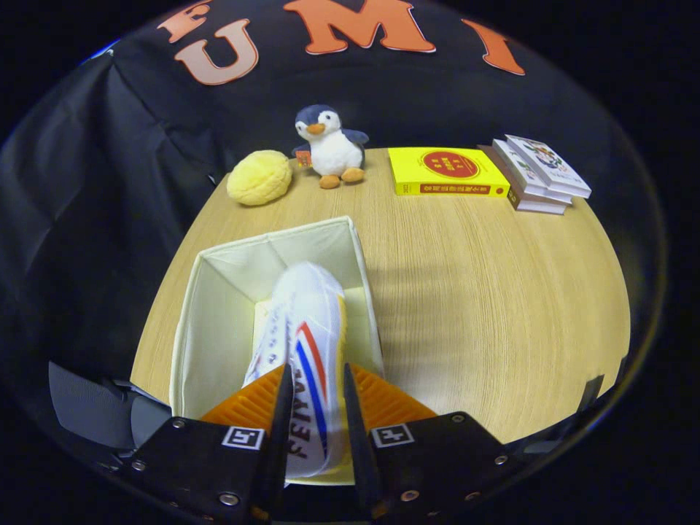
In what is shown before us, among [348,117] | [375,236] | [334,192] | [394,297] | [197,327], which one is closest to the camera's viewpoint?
[197,327]

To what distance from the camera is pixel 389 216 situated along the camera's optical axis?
0.450 metres

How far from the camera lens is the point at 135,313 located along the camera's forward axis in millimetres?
643

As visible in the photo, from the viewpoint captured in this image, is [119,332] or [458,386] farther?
[119,332]

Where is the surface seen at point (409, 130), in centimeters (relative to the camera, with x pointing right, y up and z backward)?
(19.3, 44.9, -59.8)

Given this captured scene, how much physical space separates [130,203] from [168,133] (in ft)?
1.206

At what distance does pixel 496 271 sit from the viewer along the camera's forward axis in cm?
34.2

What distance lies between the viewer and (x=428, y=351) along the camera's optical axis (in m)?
0.290

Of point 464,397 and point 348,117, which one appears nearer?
point 464,397

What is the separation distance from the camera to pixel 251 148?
2.569 feet

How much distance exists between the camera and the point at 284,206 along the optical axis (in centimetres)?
51.7

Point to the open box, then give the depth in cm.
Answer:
(190, 307), 20.3 cm

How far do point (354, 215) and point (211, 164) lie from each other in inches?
31.52

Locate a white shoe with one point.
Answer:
[307,328]

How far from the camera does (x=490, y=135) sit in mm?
535

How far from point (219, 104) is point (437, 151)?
750mm

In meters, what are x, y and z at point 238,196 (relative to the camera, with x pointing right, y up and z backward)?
(-0.252, 0.179, -0.491)

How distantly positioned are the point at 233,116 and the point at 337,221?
0.801 meters

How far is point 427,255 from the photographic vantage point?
383 millimetres
